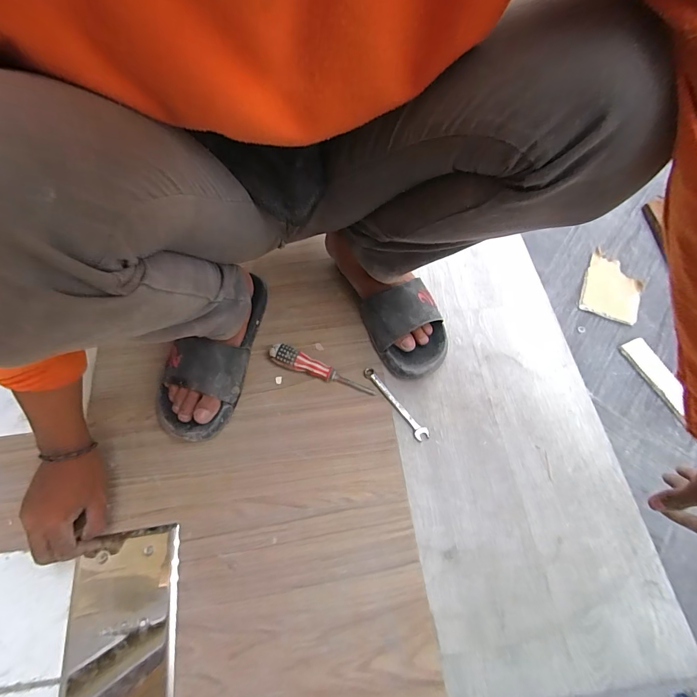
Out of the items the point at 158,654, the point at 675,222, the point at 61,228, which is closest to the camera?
the point at 61,228

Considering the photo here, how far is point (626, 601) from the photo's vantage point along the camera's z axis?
0.444 metres

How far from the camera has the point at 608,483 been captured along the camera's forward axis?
49.6 cm

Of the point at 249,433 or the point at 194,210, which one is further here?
the point at 249,433

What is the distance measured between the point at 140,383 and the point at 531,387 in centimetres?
59.6

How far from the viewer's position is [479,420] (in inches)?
21.13

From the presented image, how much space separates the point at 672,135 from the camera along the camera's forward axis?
0.671ft

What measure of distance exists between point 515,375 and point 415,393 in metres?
0.160

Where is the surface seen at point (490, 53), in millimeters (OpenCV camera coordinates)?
(89, -184, 227)

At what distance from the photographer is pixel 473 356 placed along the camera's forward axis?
57.9 centimetres

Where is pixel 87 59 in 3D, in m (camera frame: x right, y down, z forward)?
(-0.144, -0.160, 0.201)

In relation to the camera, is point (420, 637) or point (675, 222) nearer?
point (675, 222)

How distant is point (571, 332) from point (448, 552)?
0.390 m

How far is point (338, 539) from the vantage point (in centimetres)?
47.9

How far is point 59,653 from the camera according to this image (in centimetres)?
42.7

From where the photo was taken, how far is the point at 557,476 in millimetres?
500

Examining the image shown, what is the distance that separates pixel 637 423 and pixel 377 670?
479 mm

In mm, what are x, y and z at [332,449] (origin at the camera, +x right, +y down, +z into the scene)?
(-23, 145, 524)

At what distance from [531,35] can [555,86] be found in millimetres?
38

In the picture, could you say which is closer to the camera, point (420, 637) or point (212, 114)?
point (212, 114)

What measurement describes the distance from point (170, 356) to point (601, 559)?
24.99 inches

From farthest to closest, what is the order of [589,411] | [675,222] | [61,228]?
[589,411]
[675,222]
[61,228]

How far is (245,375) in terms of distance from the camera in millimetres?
563
